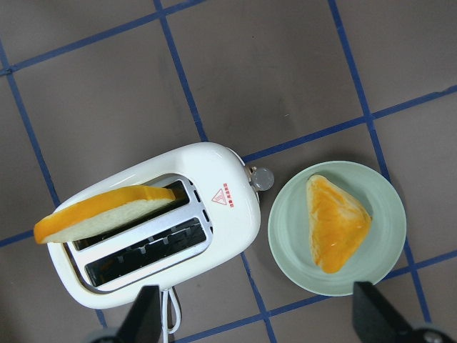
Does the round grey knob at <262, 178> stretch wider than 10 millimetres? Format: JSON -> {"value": true}
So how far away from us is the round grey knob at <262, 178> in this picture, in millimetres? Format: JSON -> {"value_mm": 349}
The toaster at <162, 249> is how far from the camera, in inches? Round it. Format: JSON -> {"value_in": 15}
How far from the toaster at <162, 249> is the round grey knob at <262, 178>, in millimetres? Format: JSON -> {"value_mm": 144}
